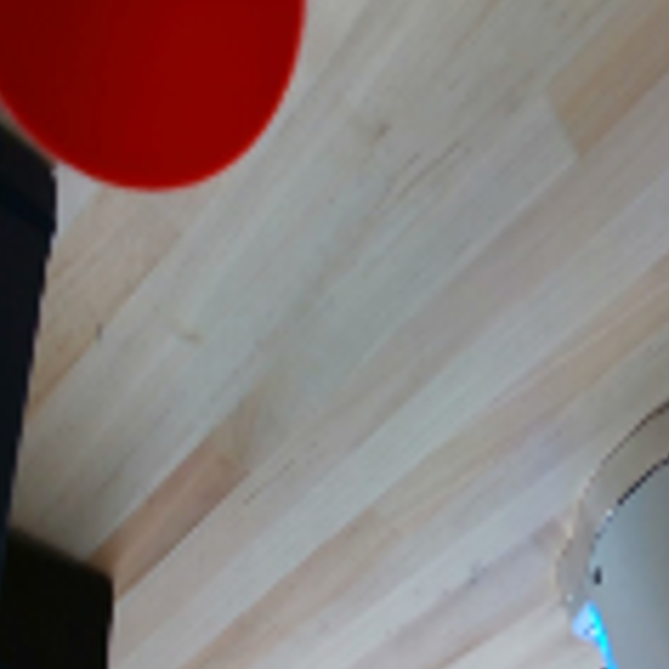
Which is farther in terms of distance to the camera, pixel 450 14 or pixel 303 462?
pixel 303 462

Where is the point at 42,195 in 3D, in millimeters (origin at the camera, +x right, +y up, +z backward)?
(-101, 36, -245)

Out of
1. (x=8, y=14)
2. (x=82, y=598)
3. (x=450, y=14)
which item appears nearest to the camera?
(x=8, y=14)

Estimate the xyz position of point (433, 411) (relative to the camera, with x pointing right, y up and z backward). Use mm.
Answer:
(50, -29, -350)

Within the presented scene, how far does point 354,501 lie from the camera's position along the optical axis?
0.379 metres

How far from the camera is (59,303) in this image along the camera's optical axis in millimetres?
282

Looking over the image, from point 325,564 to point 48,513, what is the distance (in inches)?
6.01

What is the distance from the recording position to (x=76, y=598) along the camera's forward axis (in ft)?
1.121

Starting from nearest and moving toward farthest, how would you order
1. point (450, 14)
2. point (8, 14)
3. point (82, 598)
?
point (8, 14)
point (450, 14)
point (82, 598)

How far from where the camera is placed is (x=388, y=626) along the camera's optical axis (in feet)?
1.484

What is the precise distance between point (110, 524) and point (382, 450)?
0.143m

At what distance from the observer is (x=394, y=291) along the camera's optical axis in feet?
1.005

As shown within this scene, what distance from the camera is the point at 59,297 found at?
0.280 metres

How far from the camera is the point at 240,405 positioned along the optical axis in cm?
32.9

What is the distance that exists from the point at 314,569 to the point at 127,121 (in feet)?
0.906

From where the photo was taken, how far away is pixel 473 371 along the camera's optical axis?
0.340 meters

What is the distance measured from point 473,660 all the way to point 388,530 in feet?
0.471

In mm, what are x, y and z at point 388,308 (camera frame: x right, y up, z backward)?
(24, 9, -311)

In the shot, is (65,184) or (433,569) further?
(433,569)

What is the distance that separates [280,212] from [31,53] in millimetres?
121

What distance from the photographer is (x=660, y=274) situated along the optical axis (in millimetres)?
322

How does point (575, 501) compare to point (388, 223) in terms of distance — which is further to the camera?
point (575, 501)

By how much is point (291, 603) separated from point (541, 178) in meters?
0.244
